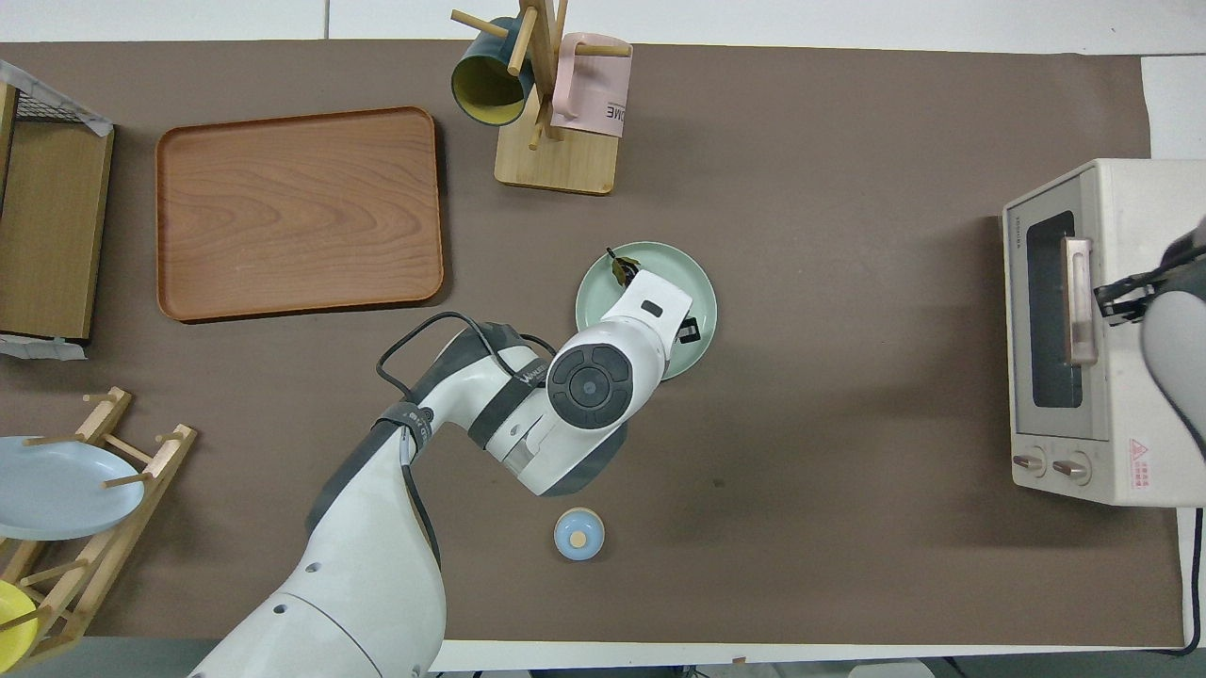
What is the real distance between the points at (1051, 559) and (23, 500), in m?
1.22
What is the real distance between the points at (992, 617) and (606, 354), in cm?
67.4
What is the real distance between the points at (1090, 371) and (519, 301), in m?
0.66
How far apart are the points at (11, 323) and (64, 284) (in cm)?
8.3
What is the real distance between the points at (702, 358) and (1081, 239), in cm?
42.9
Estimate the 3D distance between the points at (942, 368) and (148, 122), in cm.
111.7
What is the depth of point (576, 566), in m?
0.83
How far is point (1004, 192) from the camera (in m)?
0.87
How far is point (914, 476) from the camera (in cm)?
84.2
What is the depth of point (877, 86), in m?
0.89
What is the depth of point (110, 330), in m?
0.85
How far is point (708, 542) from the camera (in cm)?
83.4
